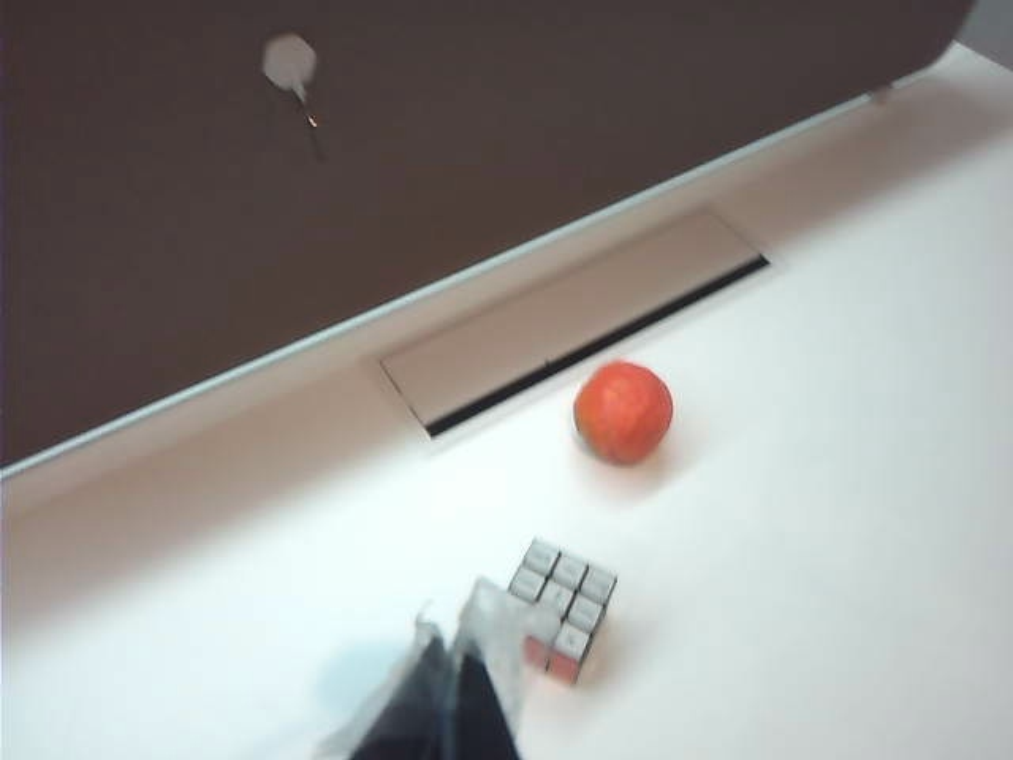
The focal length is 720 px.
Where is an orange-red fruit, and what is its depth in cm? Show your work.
Pixel: (621, 412)
Edge pixels: (589, 447), (659, 377)
Size in the image = sqrt((659 - 589)^2 + (447 - 377)^2) = 99 px
Actual size: about 7.2 cm
Depth = focal length * actual size / size in the image = 720 * 7.2 / 99 = 52.4 cm
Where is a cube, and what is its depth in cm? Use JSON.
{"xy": [562, 608], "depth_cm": 42.2}
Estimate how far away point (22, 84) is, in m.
0.341
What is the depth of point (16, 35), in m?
0.325
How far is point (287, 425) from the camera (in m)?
0.559
